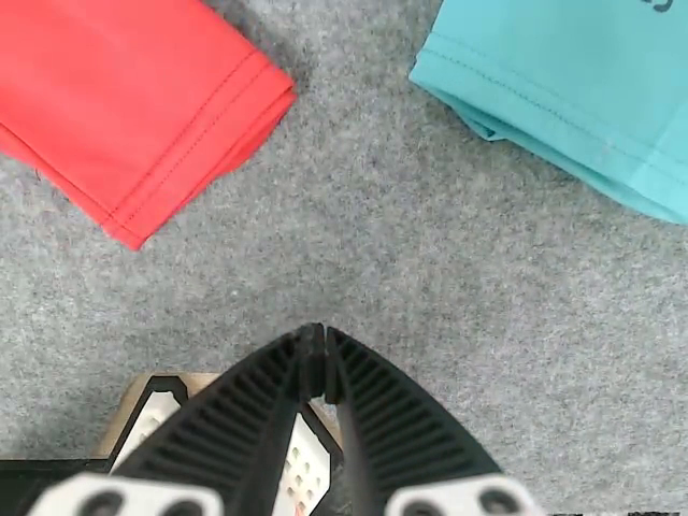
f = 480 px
Pixel (123, 375) has a depth from the camera of 9.5 inches.
Comparing how far the red shirt located at (129, 97) and pixel (253, 343) are from the camera, the farther is pixel (253, 343).
Between pixel (312, 177) and the teal shirt located at (559, 86), the one more in the foreground is the teal shirt located at (559, 86).
Pixel (388, 395) is at a depth of 4.1 inches.
From the lens, pixel (468, 426) is about 10.2 inches away.
Relative to the camera, pixel (156, 452) sits at a depth of 3.3 inches.
As far as I can tell, pixel (390, 81) is 7.8 inches from the camera.
